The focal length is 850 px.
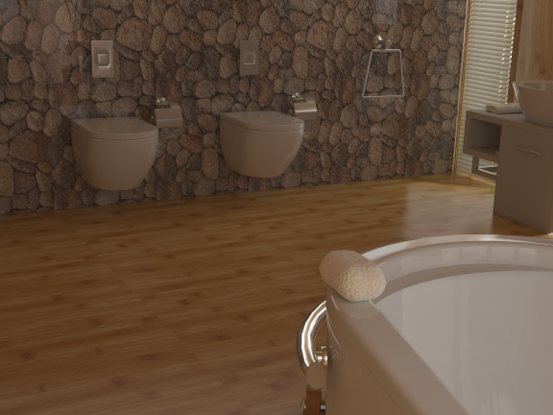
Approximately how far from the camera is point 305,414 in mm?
2617

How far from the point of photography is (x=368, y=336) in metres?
1.56

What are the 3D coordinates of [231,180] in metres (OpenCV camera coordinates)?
(-0.27, -0.17, 5.26)

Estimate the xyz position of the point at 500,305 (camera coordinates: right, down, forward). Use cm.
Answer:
(56, 25, 211)

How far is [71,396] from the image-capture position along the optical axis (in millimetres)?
2727

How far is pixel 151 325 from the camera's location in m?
3.29

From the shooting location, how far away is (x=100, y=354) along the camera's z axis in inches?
119

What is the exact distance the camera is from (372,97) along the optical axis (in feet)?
17.9

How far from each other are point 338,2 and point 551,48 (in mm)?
1338

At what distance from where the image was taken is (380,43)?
543 cm

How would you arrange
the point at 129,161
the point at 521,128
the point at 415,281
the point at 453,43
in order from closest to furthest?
the point at 415,281
the point at 129,161
the point at 521,128
the point at 453,43

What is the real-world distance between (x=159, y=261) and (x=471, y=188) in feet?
8.13

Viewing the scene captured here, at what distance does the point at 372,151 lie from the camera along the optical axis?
5.69 m

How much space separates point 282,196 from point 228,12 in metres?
1.14

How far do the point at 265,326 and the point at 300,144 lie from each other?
185 centimetres

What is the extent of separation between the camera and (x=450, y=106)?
5.90 meters

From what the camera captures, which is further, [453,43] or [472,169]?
[453,43]

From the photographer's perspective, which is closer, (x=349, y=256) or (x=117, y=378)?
(x=349, y=256)

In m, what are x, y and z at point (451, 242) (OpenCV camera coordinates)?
(0.43, 0.09, 2.08)

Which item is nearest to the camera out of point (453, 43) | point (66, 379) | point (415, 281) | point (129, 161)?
point (415, 281)

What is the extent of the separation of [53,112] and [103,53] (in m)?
0.42

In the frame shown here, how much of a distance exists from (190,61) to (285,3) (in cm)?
69

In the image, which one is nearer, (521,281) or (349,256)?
(349,256)
